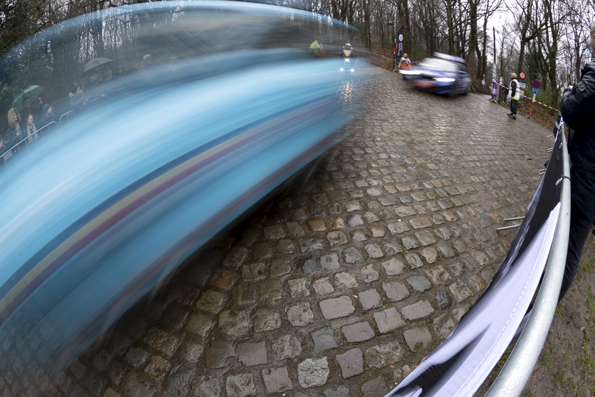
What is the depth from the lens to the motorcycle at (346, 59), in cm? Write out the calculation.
Edge pixels: (349, 49), (346, 70)
Physical size across the line of sight ≈ 30.2 cm
Size in the image = √((349 − 346)² + (70 − 49)²) = 21 px
Focal length ≈ 330 px
Distance = focal length × physical size / size in the image = 330 × 30.2 / 21 = 474.6 cm
